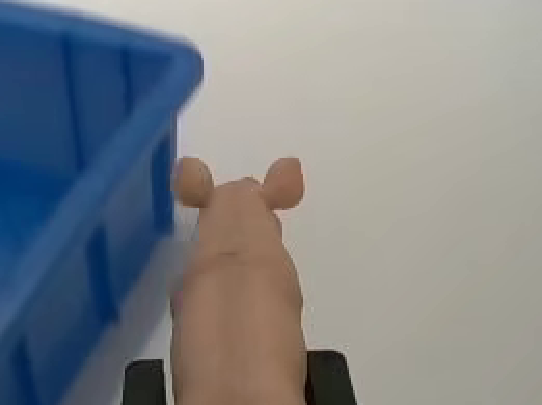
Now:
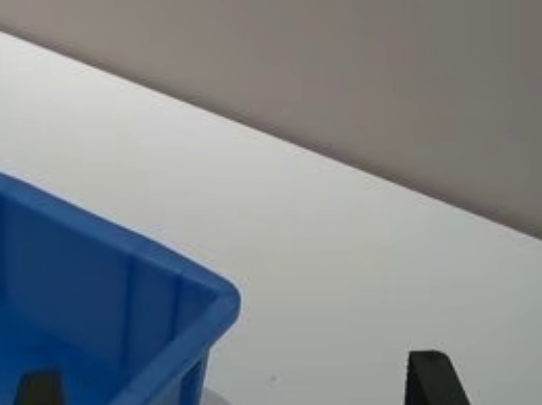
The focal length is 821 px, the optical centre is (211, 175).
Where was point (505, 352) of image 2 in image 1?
[492, 89]
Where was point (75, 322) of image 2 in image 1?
[15, 136]
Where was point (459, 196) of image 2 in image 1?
out of view
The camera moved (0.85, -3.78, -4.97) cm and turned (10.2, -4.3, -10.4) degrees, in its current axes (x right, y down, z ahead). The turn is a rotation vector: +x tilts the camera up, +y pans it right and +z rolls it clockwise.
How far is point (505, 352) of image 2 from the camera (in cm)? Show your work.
Match in image 1: (492, 89)
Lens distortion: small
Without the rotation = (492, 89) rotated by (-10.2, 4.3, 10.4) degrees = (561, 294)
Shift in y = 294 - 352 = -58 px
Pixels from centre = 294 - 175 = 119 px
Depth = (focal length * move down - pixels from centre * move ahead) / shift = (821 * (-3.78) - 119 * (-4.97)) / (-58) = (-3103.38 - (-591.43)) / (-58) = -2511.95 / (-58) = 43.3 cm
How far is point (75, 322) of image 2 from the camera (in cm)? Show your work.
Match in image 1: (15, 136)
Lens distortion: small
Without the rotation = (15, 136) rotated by (-10.2, 4.3, 10.4) degrees = (75, 253)
Shift in y = 253 - 322 = -69 px
Pixels from centre = 253 - 175 = 78 px
Depth = (focal length * move down - pixels from centre * move ahead) / shift = (821 * (-3.78) - 78 * (-4.97)) / (-69) = (-3103.38 - (-387.66)) / (-69) = -2715.72 / (-69) = 39.4 cm
